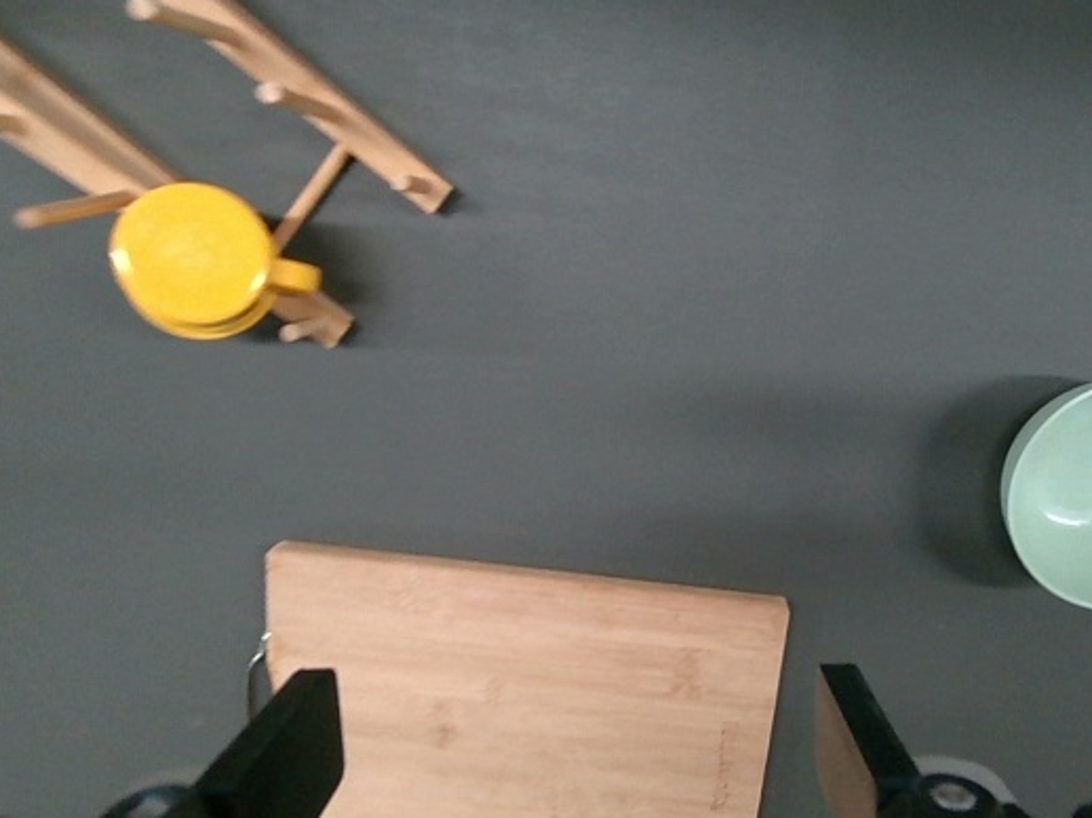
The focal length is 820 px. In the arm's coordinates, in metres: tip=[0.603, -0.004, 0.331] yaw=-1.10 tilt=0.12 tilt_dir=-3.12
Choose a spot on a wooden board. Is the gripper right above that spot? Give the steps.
Wooden board: at (557, 732)
Spot straight below the gripper: (644, 401)
Gap right in the image ≈ -0.062 m
Gap up in the image ≈ -0.220 m
Image right, in the arm's axes = (cos(yaw), sin(yaw)) = (cos(-1.10), sin(-1.10)) = (0.454, -0.891)
Image up, in the arm's axes = (-sin(yaw), cos(yaw)) = (0.891, 0.454)
Move = gap right × image right + gap up × image up = -0.062 × (0.454, -0.891) + (-0.220) × (0.891, 0.454) = (-0.224, -0.045) m
New position = tip + move = (0.603, -0.004) + (-0.224, -0.045) = (0.379, -0.049) m
Length of the move = √((-0.224)² + (-0.045)²) = 0.228 m
Lined up (within 0.02 m)? 0.228 ≥ 0.02, so no
